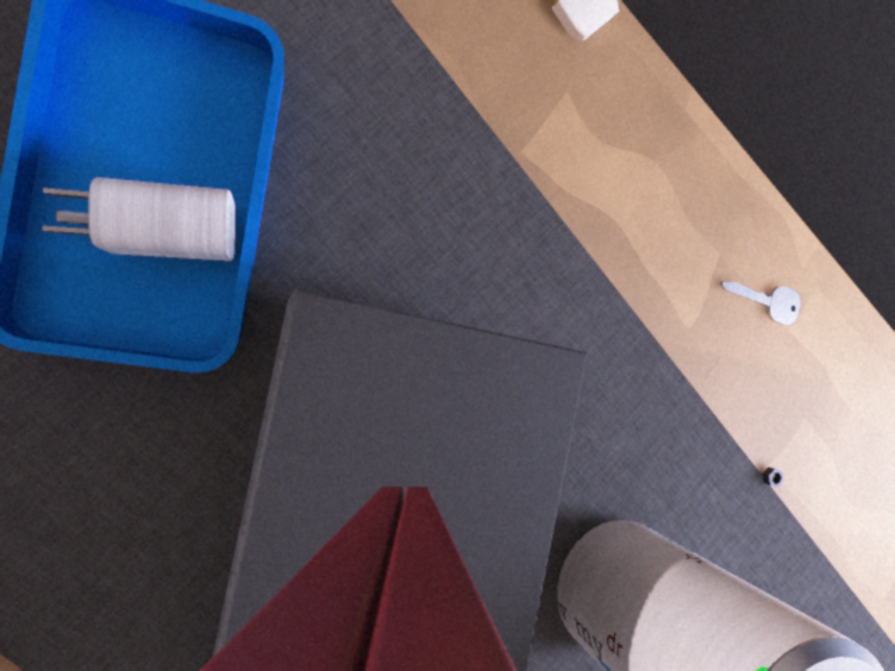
How much farther forward along the tool axis is the box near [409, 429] than the fingertips?
Answer: 6.3 cm more.
How much farther forward along the tool axis is the can than the fingertips?
Answer: 8.7 cm more.
How much farther forward along the tool axis is the key than the fingertips?
Answer: 22.1 cm more.
How much farther forward along the tool axis is the tray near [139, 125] than the fingertips?
Answer: 13.9 cm more.
How much farther forward along the tool axis is the nut than the fingertips?
Answer: 20.3 cm more.
